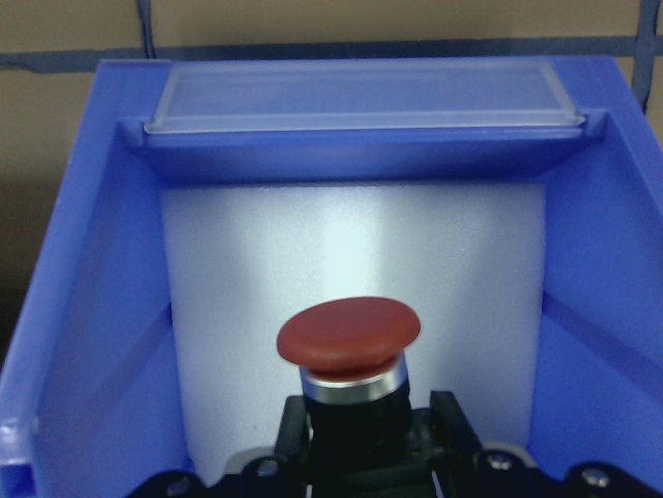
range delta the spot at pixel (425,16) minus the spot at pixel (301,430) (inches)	4
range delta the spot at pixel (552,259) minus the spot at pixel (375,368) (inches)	3
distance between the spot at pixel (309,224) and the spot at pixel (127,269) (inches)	3
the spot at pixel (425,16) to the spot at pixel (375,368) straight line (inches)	7
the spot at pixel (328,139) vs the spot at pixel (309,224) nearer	spot at pixel (328,139)
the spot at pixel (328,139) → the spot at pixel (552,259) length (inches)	5
